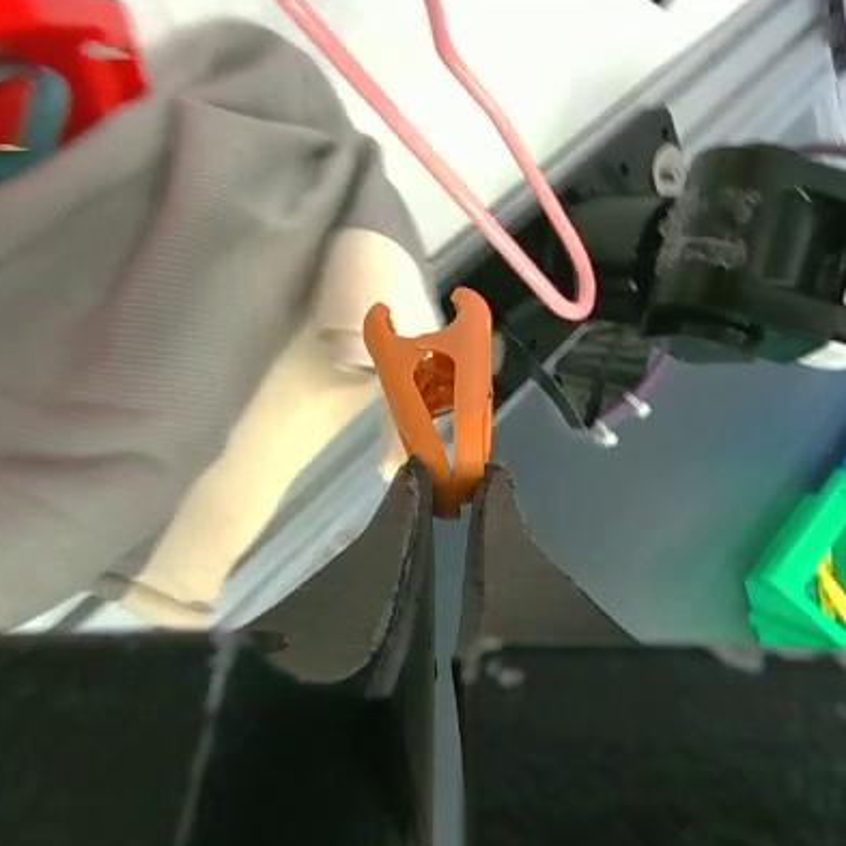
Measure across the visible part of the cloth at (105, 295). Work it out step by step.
Real span: about 8.8 cm
Endpoints: (22, 176), (218, 457)
Span in pixels = sqrt((218 - 22)^2 + (457 - 176)^2) = 343 px
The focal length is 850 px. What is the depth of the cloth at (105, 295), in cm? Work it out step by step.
Distance from the camera = focal length * real span / span in pixels = 850 * 8.8 / 343 = 21.8 cm
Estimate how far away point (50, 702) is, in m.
0.032
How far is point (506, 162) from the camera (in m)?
0.391
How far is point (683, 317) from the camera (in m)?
0.331
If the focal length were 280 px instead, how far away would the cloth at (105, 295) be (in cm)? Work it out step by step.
Distance from the camera = focal length * real span / span in pixels = 280 * 8.8 / 343 = 7.2 cm
